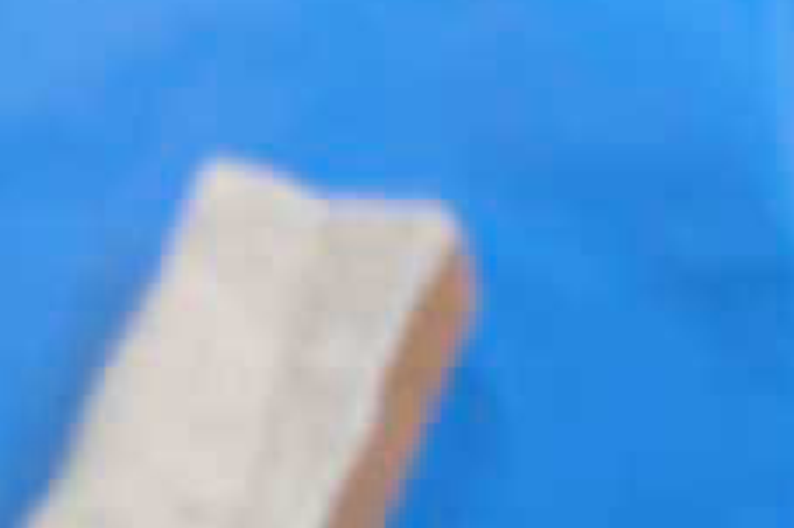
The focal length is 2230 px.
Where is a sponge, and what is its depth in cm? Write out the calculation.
Location: (260, 431)
Opposite edges: (107, 367), (401, 488)
Span in the image = sqrt((401 - 107)^2 + (488 - 367)^2) = 318 px
True span ≈ 6.2 cm
Depth = focal length * true span / span in the image = 2230 * 6.2 / 318 = 43.5 cm
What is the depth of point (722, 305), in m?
0.466
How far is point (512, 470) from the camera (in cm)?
44.5
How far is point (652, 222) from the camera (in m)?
0.479
